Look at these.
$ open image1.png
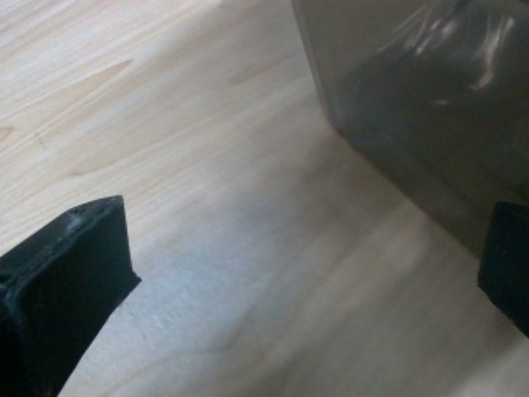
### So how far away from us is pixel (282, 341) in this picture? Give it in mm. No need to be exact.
130

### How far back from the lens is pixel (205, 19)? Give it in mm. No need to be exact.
212

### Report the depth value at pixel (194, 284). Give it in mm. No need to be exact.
143

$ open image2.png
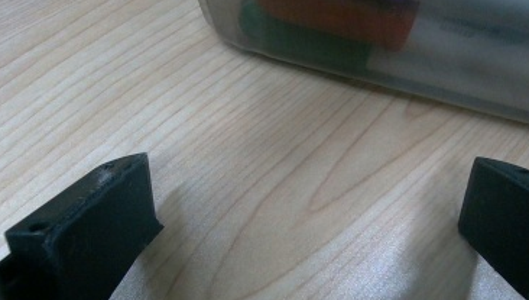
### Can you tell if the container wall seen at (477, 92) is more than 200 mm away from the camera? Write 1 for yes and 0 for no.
0

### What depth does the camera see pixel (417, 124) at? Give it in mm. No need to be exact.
114

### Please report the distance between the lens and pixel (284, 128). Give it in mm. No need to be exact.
113

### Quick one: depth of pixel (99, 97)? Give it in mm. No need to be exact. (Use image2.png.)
119

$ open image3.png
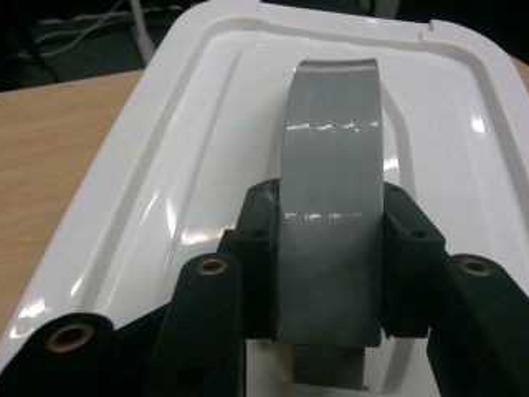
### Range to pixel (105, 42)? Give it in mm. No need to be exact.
1787

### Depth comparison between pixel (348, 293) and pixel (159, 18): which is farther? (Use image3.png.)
pixel (159, 18)

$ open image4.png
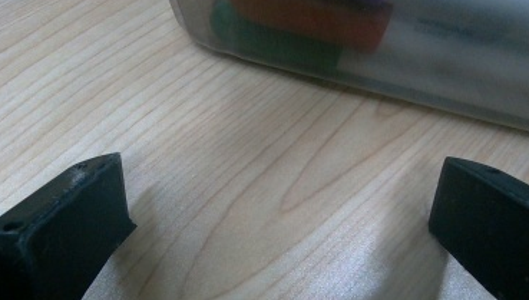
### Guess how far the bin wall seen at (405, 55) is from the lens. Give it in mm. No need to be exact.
102

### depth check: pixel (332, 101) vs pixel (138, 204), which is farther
pixel (332, 101)

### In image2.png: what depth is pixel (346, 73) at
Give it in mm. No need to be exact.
116

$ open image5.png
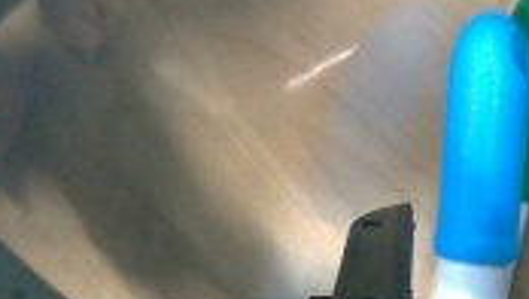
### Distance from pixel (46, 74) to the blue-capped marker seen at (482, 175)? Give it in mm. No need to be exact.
153

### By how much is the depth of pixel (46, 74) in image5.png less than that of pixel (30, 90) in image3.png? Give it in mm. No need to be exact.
248

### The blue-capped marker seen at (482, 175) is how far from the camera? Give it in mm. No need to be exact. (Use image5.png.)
119

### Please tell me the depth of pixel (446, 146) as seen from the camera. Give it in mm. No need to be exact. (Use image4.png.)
116

